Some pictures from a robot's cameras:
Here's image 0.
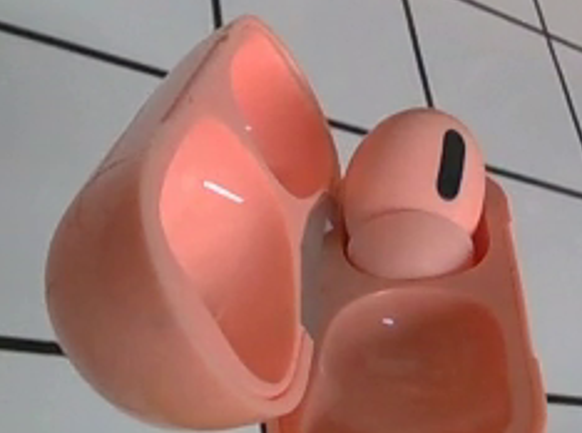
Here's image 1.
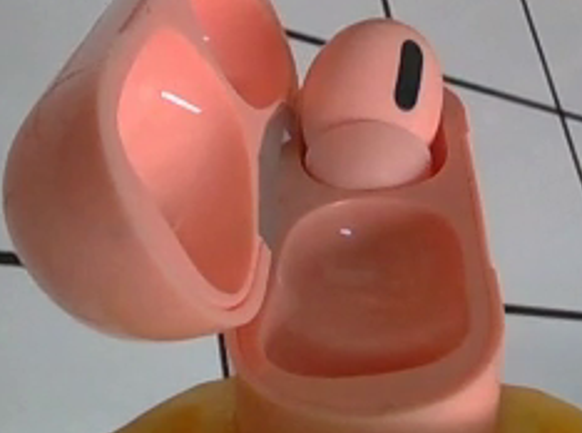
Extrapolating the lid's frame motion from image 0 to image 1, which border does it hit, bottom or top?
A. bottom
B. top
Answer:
B
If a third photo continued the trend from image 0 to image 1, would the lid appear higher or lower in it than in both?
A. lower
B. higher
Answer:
B
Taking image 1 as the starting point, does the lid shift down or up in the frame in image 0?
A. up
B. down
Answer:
B
